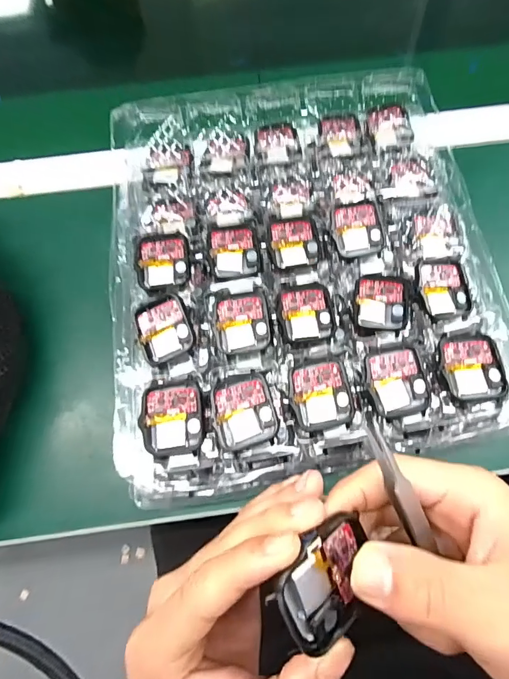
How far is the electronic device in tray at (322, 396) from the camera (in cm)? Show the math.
Edge pixels: (308, 363), (329, 430)
Physical size ≈ 4.5 cm
Apparent size = sqrt((329 - 308)^2 + (430 - 363)^2) = 70 px
Focal length ≈ 410 px
Distance from the camera = focal length * physical size / apparent size = 410 * 4.5 / 70 = 26.4 cm
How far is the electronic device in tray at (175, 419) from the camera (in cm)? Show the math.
Edge pixels: (168, 383), (168, 457)
Physical size ≈ 4.6 cm
Apparent size = 457 - 383 = 74 px
Distance from the camera = focal length * physical size / apparent size = 410 * 4.6 / 74 = 25.5 cm
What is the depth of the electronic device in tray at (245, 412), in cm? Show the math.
Edge pixels: (243, 374), (243, 450)
Physical size ≈ 4.8 cm
Apparent size = 450 - 374 = 76 px
Distance from the camera = focal length * physical size / apparent size = 410 * 4.8 / 76 = 25.9 cm
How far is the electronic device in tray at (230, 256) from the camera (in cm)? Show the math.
Edge pixels: (234, 226), (234, 279)
Physical size ≈ 4.0 cm
Apparent size = 279 - 226 = 53 px
Distance from the camera = focal length * physical size / apparent size = 410 * 4.0 / 53 = 30.9 cm
